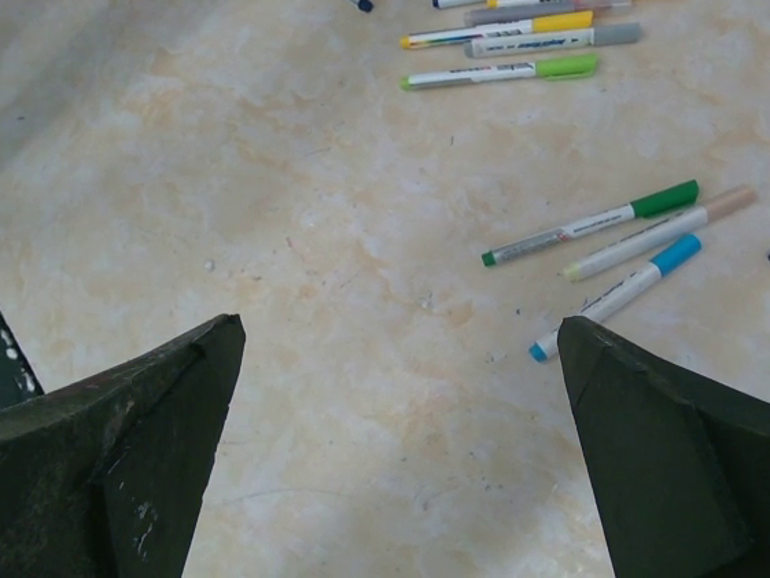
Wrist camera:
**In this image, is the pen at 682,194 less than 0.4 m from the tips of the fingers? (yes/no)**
Yes

